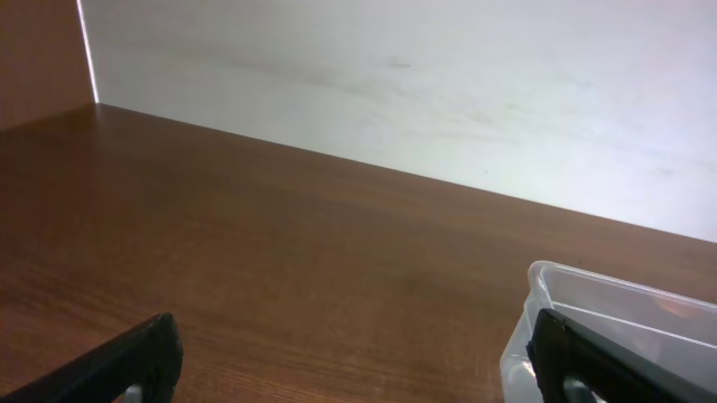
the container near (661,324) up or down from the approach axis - down
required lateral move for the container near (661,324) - right
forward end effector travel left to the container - 5.4 inches
